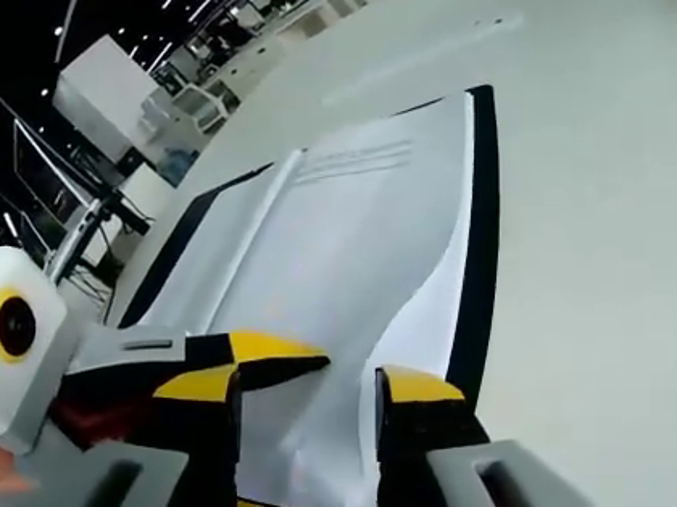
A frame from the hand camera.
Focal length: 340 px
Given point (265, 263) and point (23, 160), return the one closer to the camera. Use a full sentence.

Weighing point (265, 263) against point (23, 160) for camera distance, the nearer is point (265, 263).

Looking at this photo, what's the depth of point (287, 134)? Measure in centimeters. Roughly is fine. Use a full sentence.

The distance from the camera to point (287, 134) is 44 centimeters.

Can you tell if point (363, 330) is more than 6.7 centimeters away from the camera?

yes

